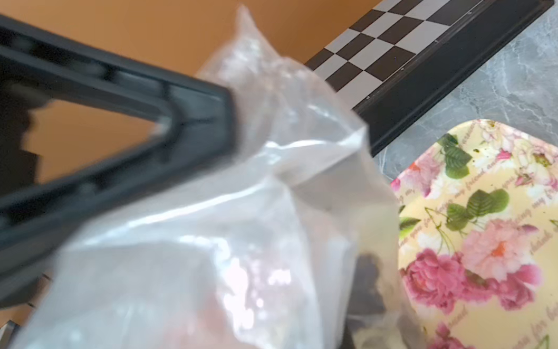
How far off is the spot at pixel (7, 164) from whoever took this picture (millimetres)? 100
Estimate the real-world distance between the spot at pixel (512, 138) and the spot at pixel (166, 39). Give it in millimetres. 376
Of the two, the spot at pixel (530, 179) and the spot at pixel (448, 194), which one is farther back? spot at pixel (448, 194)
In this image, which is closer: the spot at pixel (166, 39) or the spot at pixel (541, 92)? spot at pixel (541, 92)
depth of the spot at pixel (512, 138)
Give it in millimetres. 193
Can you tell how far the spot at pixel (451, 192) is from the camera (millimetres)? 212
